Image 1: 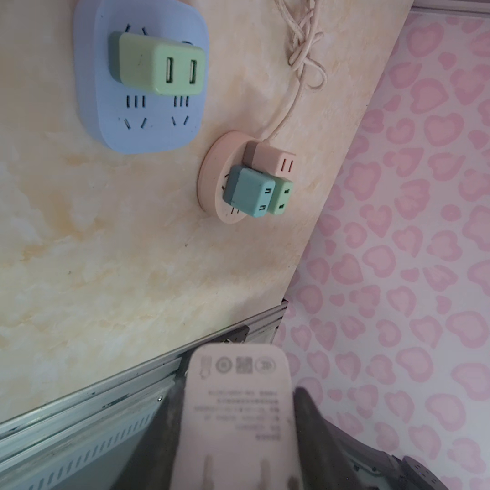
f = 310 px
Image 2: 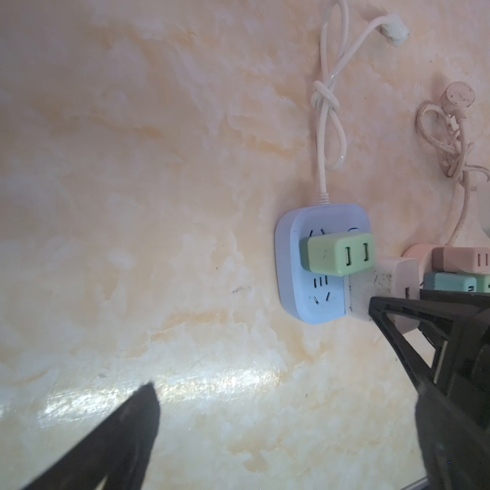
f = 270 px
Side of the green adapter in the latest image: right.
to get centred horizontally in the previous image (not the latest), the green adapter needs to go right.
